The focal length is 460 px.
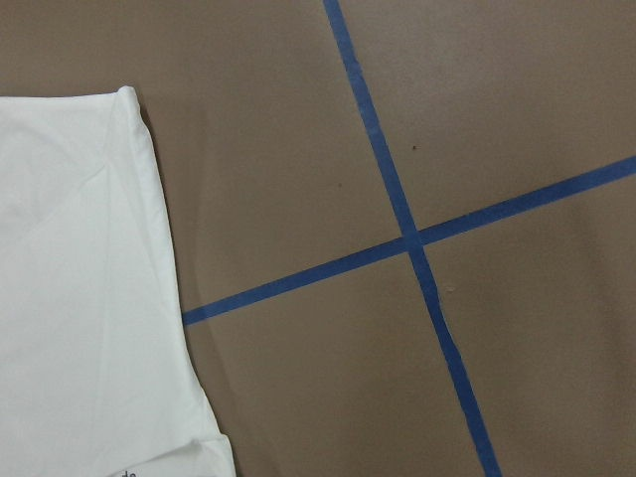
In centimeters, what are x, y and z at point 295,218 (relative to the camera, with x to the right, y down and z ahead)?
(-1.7, -1.3, 32.1)

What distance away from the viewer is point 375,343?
0.30m

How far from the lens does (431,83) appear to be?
0.987ft

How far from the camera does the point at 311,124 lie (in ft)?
1.06

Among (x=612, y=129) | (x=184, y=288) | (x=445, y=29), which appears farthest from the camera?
(x=184, y=288)

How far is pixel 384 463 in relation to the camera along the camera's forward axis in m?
0.30

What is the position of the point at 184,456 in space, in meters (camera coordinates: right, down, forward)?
(-0.096, 0.157, 0.328)

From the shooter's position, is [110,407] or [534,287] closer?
[534,287]

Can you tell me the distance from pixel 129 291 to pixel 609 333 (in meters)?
0.32

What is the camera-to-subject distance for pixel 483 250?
287mm

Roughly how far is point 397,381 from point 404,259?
7.9cm

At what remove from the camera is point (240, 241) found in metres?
0.33

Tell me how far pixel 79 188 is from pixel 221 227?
128 millimetres

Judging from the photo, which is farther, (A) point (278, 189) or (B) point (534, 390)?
(A) point (278, 189)

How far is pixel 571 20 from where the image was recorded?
11.01 inches

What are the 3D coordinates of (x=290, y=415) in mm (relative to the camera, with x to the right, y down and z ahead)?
(-20, 123, 315)

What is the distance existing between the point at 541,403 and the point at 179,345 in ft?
0.79

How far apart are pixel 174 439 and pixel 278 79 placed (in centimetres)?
26.9

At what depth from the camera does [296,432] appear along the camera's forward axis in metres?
0.31

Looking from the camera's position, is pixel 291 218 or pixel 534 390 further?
pixel 291 218

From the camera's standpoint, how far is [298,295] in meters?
0.32

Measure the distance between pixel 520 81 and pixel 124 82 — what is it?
0.29 metres

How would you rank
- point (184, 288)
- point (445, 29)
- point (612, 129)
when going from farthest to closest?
point (184, 288)
point (445, 29)
point (612, 129)
